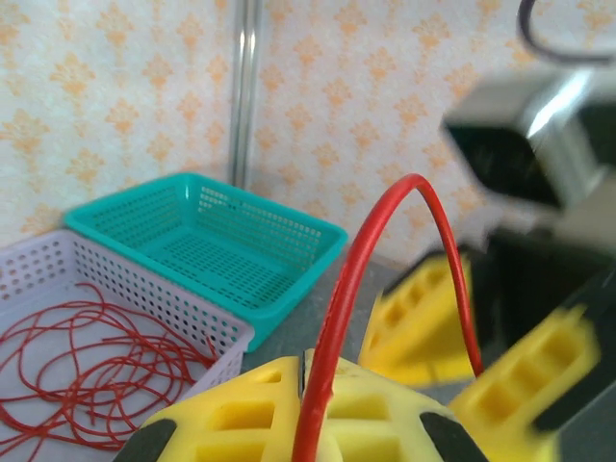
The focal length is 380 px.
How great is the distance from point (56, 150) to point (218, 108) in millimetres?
332

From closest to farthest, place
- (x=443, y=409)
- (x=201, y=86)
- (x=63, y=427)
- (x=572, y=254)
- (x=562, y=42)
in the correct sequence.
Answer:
(x=443, y=409) → (x=572, y=254) → (x=63, y=427) → (x=562, y=42) → (x=201, y=86)

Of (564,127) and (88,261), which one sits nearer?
(564,127)

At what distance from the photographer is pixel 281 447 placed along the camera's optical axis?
0.180ft

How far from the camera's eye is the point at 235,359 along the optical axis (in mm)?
414

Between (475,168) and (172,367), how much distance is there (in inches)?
16.89

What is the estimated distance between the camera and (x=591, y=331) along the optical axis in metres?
0.11

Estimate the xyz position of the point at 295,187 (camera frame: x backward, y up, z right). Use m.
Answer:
(-0.827, 0.097, -0.016)

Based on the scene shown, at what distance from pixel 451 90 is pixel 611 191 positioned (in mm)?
570

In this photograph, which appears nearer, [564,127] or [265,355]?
[564,127]

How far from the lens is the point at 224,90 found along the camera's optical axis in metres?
0.75

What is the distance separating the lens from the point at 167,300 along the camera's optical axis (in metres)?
0.47

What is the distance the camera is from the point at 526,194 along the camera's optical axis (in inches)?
5.00

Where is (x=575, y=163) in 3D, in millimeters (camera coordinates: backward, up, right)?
(-110, 20, 80)

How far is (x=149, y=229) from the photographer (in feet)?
2.17

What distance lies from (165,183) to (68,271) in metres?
0.21

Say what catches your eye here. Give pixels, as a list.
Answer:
- red cable (337, 308)

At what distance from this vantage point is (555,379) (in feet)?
0.34
